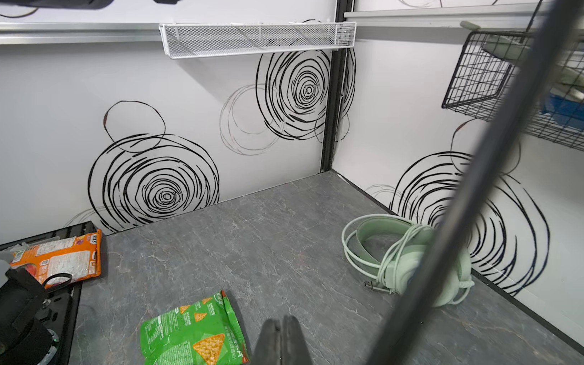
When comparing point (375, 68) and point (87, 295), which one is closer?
point (87, 295)

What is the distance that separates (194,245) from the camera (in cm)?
53.0

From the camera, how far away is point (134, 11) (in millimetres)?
467

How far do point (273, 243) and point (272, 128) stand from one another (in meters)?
0.342

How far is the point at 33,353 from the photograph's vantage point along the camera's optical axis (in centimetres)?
29.8

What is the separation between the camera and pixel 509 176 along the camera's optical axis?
1.551ft

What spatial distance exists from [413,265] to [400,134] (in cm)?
36.0

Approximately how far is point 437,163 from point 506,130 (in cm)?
55.8

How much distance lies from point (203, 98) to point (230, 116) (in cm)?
8.3

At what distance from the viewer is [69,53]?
44.3cm

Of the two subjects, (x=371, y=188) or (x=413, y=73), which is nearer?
(x=413, y=73)

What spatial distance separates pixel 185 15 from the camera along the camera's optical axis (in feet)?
1.687

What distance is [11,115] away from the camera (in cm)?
43.4

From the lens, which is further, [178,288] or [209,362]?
[178,288]

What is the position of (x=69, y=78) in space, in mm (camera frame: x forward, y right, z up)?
(457, -439, 191)

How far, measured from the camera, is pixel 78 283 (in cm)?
43.2

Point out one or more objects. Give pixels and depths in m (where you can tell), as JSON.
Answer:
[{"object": "black wire basket", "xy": [500, 72]}, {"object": "mint-green headphones", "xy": [407, 257], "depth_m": 0.412}]

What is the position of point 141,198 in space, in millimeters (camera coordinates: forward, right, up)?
(619, -403, -41)
